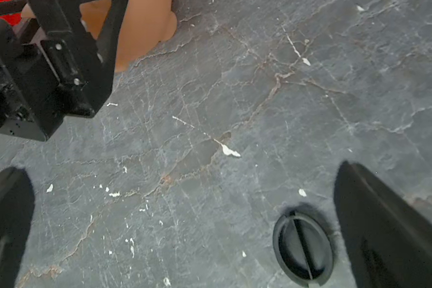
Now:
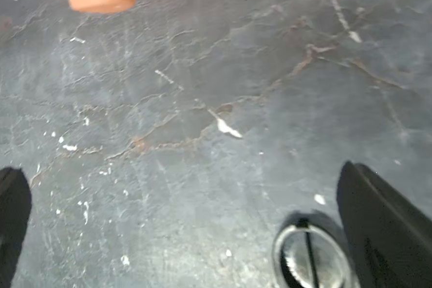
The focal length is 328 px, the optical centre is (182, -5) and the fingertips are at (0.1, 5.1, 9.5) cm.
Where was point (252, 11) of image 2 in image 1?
[234, 57]
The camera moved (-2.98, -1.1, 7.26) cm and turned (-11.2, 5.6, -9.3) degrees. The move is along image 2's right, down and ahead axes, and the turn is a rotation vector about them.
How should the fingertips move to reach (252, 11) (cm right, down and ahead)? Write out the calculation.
Same point in image 1: (234, 57)
Lens distortion: small
With the camera's turn undone = (234, 57) rotated by (11.2, -5.6, 9.3) degrees = (196, -3)
Disparity in x = 196 - 252 = -56 px
Pixels from centre = 196 - 182 = 14 px
Depth = (focal length · move right - pixels from centre · move ahead) / disparity = (328 · (-2.98) - 14 · 7.26) / (-56) = (-977.44 - 101.64) / (-56) = -1079.08 / (-56) = 19.3 cm
Right of the camera = (x - centre x) · depth / focal length = (252 - 182) · 19.3 / 328 = 4.1 cm
Down from the camera = (y - centre y) · depth / focal length = (11 - (-5)) · 19.3 / 328 = 0.9 cm
Offset = (right, down, depth) - fingertips = (4.1, 0.9, 19.3) - (0.1, 5.1, 9.5) = (4.0, -4.2, 9.8) cm
Between the fingers? no
